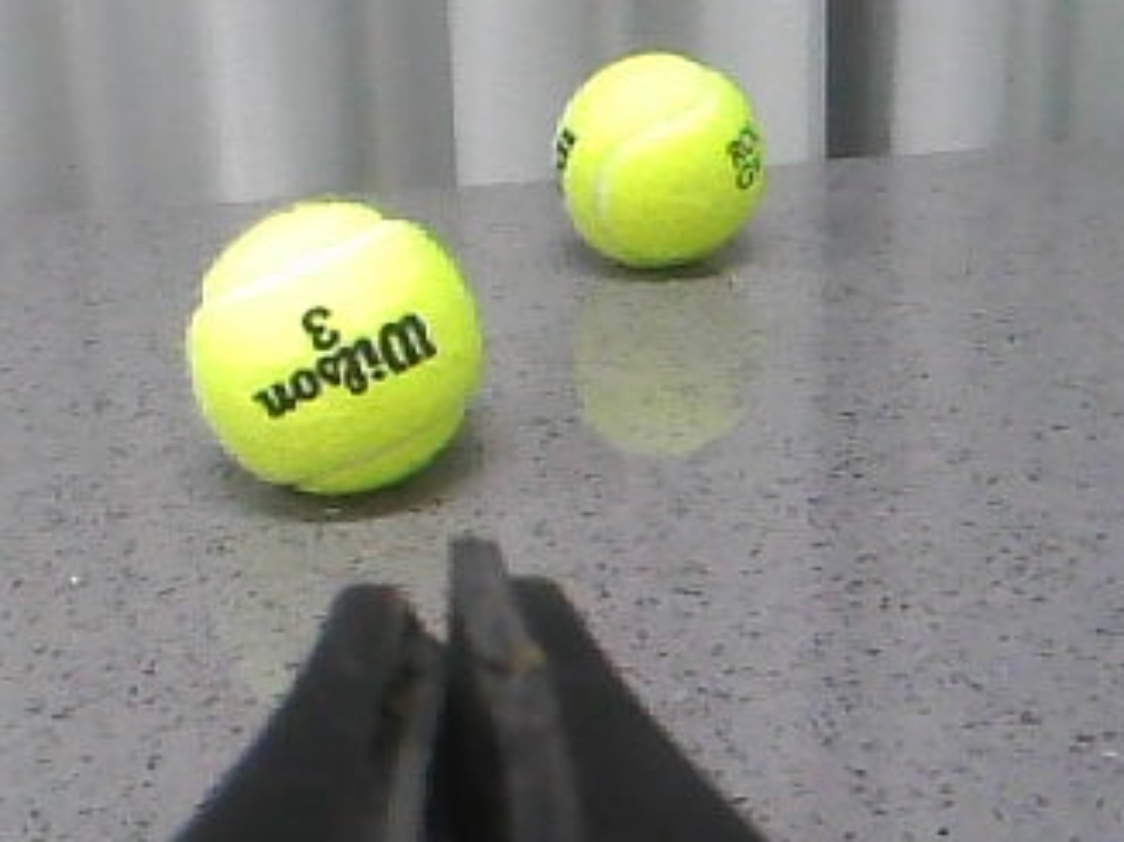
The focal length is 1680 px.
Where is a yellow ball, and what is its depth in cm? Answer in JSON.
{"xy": [335, 341], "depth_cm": 36.8}
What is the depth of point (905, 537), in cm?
36.1
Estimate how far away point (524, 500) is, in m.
0.390
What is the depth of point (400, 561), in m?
0.364
